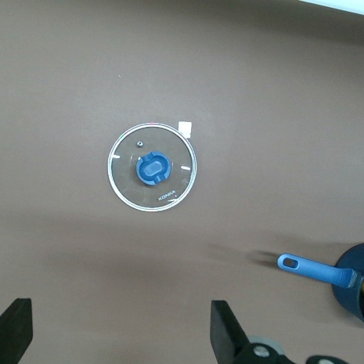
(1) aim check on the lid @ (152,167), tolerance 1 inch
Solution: No
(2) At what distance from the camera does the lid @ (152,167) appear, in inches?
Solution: 21.2 inches
